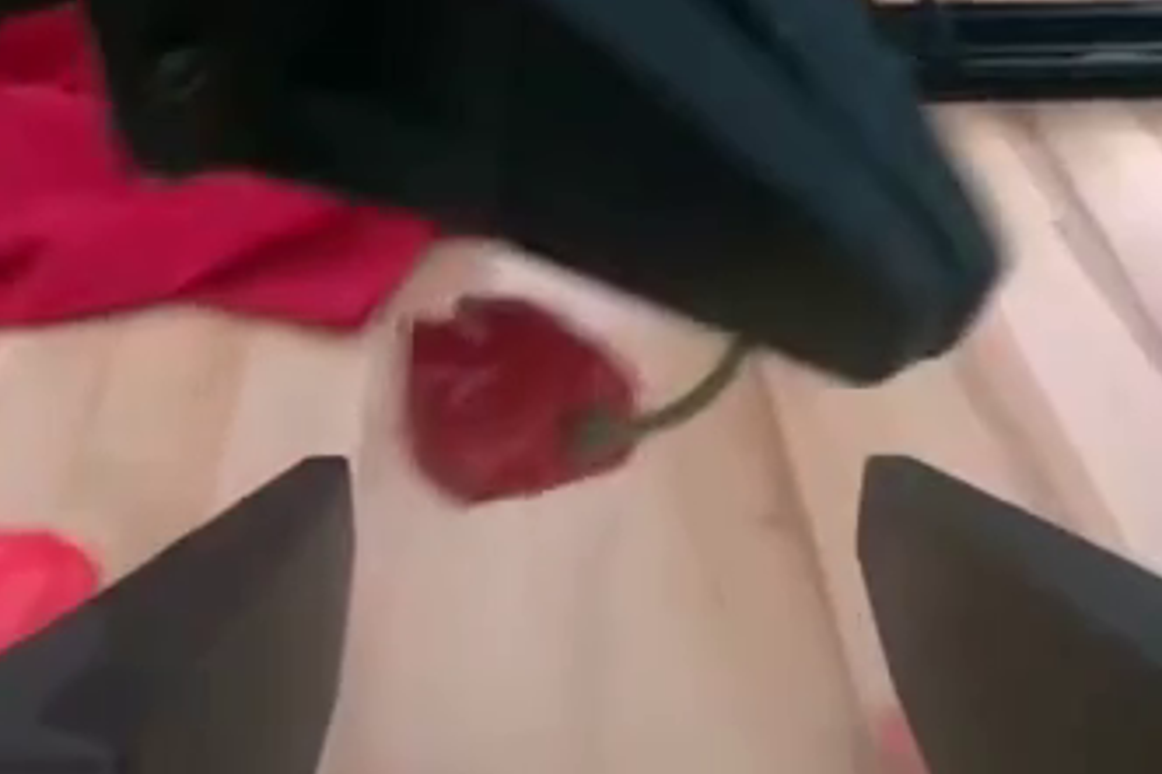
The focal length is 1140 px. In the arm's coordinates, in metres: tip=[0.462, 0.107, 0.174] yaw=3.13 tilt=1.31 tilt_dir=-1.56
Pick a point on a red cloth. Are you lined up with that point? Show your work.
Red cloth: pixel (54, 239)
Going straight down, the gripper lands at: (625, 489)
Error right in the picture ≈ -0.197 m
Error up in the picture ≈ 0.283 m
Picture right, in the arm's axes = (cos(yaw), sin(yaw)) = (cos(3.13), sin(3.13)) = (-1.000, 0.012)
Picture up, in the arm's axes = (-sin(yaw), cos(yaw)) = (-0.012, -1.000)
Move = error right * picture right + error up * picture up = -0.197 * (-1.000, 0.012) + 0.283 * (-0.012, -1.000) = (0.194, -0.285) m
Goal = tip + move = (0.462, 0.107) + (0.194, -0.285) = (0.656, -0.178) m
Distance to move = sqrt(0.194^2 + (-0.285)^2) = 0.345 m
Lined up (within 0.02 m)? 0.345 >= 0.02, so no
